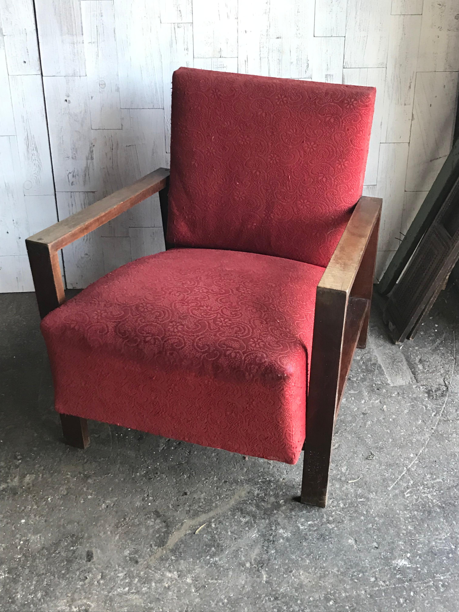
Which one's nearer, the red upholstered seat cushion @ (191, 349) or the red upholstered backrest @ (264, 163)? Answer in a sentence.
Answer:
The red upholstered seat cushion @ (191, 349) and the red upholstered backrest @ (264, 163) differ in depth, and the closer of them is the red upholstered seat cushion.
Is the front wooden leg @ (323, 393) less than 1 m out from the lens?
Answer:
no
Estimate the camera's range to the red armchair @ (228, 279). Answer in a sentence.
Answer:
The image puts the red armchair @ (228, 279) at a depth of 1.93 m.
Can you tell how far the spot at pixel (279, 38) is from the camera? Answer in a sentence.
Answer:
The distance from the camera to the spot at pixel (279, 38) is 2.37 m.
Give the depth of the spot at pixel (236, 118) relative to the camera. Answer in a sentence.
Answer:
The image puts the spot at pixel (236, 118) at a depth of 2.08 m.
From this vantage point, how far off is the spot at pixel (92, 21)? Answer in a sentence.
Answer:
Looking through the camera, the spot at pixel (92, 21) is about 2.37 m away.
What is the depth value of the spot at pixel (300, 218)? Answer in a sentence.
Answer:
Measured from the camera, the spot at pixel (300, 218) is 2.07 m away.
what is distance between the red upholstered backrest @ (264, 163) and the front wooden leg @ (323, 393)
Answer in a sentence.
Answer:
As the crow flies, the red upholstered backrest @ (264, 163) to the front wooden leg @ (323, 393) is 0.63 m.
